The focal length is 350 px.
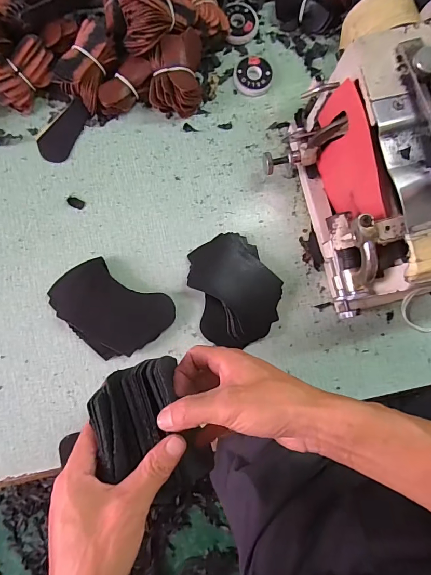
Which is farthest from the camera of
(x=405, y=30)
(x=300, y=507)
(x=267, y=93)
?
(x=267, y=93)

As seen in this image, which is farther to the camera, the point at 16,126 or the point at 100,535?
the point at 16,126

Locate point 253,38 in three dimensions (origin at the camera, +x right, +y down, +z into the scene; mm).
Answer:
(48, -314, 445)

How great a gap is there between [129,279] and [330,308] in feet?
0.790

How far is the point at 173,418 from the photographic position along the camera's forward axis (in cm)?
26.8

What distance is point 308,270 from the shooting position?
0.425 metres

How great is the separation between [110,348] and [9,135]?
276 mm

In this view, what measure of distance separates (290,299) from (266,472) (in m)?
0.196

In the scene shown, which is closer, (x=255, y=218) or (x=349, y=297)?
(x=349, y=297)

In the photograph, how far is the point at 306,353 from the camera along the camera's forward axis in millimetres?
417

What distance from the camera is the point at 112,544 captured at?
0.749 feet

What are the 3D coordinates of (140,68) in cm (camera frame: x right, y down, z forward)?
(-8.6, -25.2, 40.7)

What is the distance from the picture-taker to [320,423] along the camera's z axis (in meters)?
0.253

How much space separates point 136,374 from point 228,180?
0.856 ft

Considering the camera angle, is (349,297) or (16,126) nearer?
(349,297)

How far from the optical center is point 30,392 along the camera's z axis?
393 millimetres

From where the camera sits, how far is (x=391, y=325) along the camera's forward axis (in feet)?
1.396

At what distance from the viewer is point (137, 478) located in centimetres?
25.5

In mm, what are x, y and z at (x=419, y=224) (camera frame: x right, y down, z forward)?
(169, -52, 291)

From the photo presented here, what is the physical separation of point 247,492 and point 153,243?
0.300 m

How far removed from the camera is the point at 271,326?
41.7 centimetres

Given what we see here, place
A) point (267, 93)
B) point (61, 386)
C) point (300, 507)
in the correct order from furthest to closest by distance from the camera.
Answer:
point (267, 93) → point (61, 386) → point (300, 507)

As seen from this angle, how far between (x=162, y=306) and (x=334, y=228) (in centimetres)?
20.2
